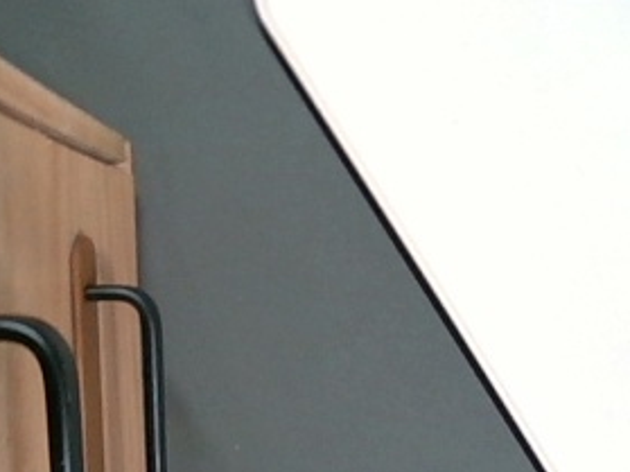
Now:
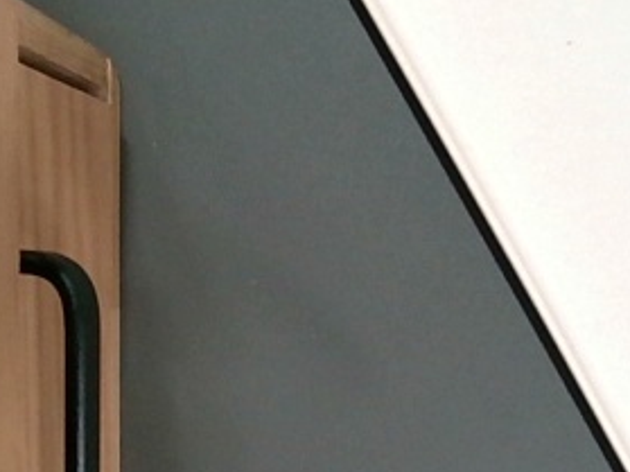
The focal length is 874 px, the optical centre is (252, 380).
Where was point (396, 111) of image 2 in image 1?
[336, 172]
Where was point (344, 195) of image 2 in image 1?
[303, 232]
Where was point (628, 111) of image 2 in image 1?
[496, 167]
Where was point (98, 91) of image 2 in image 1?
[121, 165]
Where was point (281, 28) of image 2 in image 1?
[251, 115]
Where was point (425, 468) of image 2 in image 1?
[372, 426]
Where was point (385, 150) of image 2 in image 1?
[330, 199]
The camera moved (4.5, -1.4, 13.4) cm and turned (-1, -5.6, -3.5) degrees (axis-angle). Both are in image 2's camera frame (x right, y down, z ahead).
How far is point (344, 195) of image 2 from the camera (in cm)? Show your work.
Same point in image 1: (303, 232)
Lens distortion: small
Corrected for the turn = (303, 232) rotated by (1, 5.6, 3.5) degrees = (399, 221)
Disparity in x = 399 - 344 = 55 px
Pixels from centre = 399 - 252 = 147 px
Depth = (focal length * move right - pixels from centre * move ahead) / disparity = (874 * 4.5 - 147 * 13.4) / 55 = (3933 - 1969.8) / 55 = 1963.2 / 55 = 35.7 cm
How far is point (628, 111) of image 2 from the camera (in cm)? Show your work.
Same point in image 1: (496, 167)
Lens distortion: small
Corrected for the turn = (496, 167) rotated by (1, 5.6, 3.5) degrees = (606, 162)
Disparity in y = 162 - 111 = 51 px
Pixels from centre = 162 - 380 = -218 px
Depth = (focal length * move down - pixels from centre * move ahead) / disparity = (874 * (-1.4) - (-218) * 13.4) / 51 = (-1223.6 - (-2921.2)) / 51 = 1697.6 / 51 = 33.3 cm
